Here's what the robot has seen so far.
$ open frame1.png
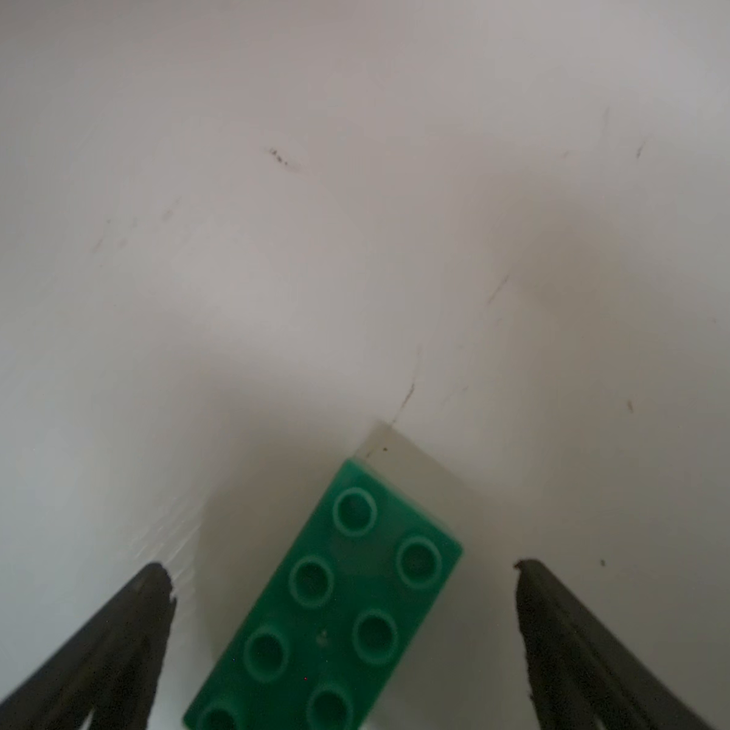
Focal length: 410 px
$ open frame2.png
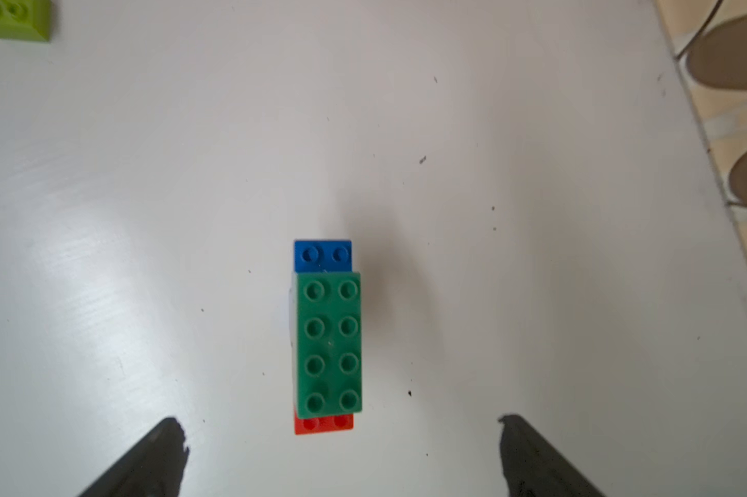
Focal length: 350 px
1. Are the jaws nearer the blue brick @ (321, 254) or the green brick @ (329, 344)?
green brick
